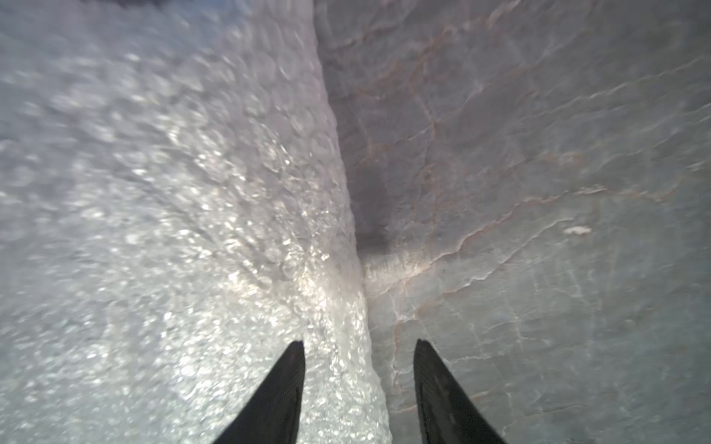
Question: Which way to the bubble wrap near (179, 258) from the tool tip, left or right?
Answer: left

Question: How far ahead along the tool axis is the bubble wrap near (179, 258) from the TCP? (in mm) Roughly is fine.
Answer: 35

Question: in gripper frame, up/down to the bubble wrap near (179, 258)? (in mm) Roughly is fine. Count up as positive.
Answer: +18

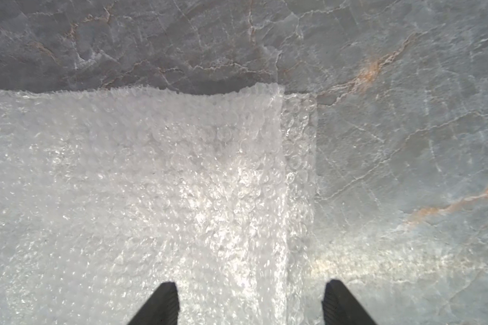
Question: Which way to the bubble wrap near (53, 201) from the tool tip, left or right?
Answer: left

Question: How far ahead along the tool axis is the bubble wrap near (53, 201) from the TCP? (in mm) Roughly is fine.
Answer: 94

